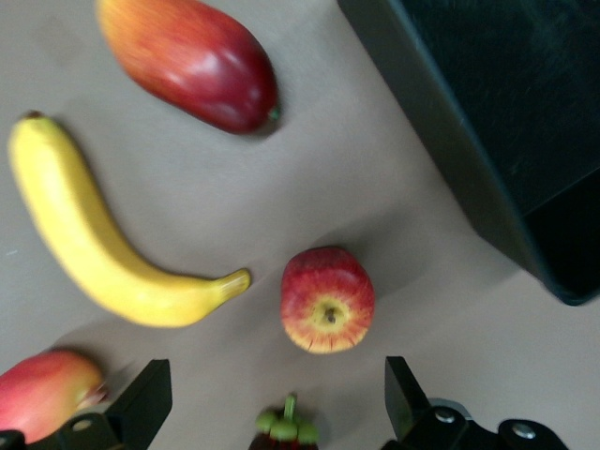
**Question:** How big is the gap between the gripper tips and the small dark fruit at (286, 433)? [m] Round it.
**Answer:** About 0.16 meters

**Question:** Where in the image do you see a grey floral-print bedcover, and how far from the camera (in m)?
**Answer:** No grey floral-print bedcover in this image

